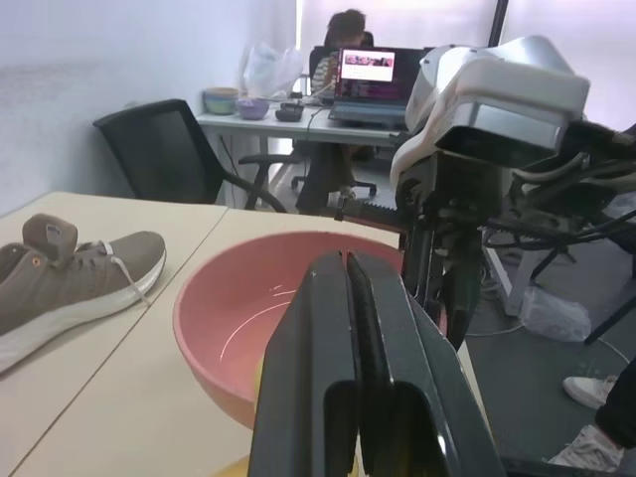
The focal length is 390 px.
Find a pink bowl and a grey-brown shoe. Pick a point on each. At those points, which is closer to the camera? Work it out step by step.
Pink bowl: at (223, 328), depth ~ 25.0 cm
Grey-brown shoe: at (71, 282), depth ~ 41.5 cm
Depths: 25.0 < 41.5
Closer: pink bowl
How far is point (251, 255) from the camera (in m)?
0.28
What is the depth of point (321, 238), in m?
0.28
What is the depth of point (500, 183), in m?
0.20
